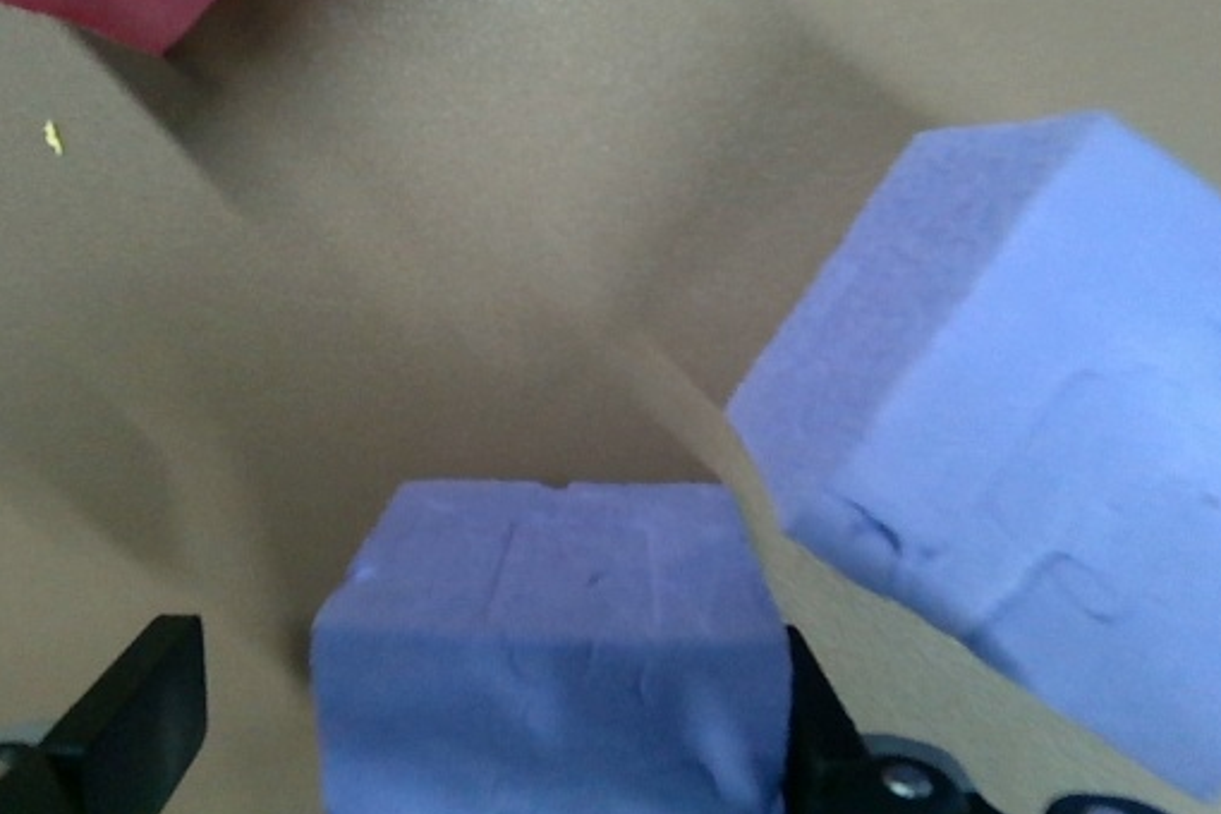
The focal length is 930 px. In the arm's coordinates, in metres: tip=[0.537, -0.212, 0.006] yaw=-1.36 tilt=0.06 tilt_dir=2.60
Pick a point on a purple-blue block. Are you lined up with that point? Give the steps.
Purple-blue block: pixel (554, 669)
Spot straight below the gripper: (478, 672)
Offset right in the picture ≈ 0.014 m
Offset up in the picture ≈ 0.025 m
Picture right, in the arm's axes = (cos(yaw), sin(yaw)) = (cos(-1.36), sin(-1.36)) = (0.209, -0.978)
Picture up, in the arm's axes = (-sin(yaw), cos(yaw)) = (0.978, 0.209)
Move = offset right · picture right + offset up · picture up = 0.014 · (0.209, -0.978) + 0.025 · (0.978, 0.209) = (0.027, -0.008) m
New position = tip + move = (0.537, -0.212) + (0.027, -0.008) = (0.564, -0.220) m
Length of the move = √(0.027² + (-0.008)²) = 0.028 m
Lined up (within 0.02 m)? 0.028 ≥ 0.02, so no
